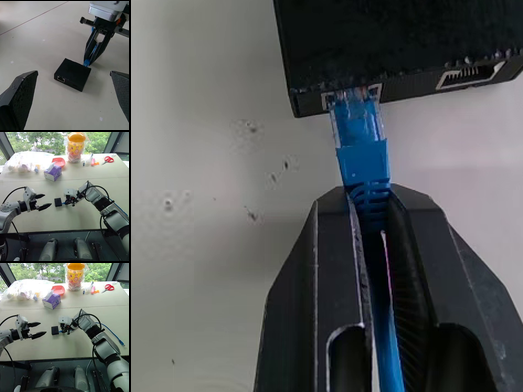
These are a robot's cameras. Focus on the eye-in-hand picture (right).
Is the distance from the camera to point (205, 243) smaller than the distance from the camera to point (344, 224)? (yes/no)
No
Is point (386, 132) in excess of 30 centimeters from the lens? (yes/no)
No
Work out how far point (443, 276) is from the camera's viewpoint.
6.6 centimeters
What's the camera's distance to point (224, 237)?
10.7 centimeters
